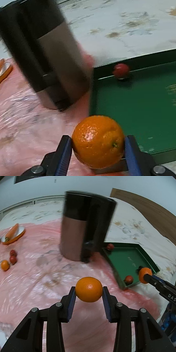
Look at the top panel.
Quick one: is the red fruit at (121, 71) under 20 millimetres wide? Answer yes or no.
no
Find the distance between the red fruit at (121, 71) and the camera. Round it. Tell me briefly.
From the lens, the red fruit at (121, 71) is about 12 inches away.
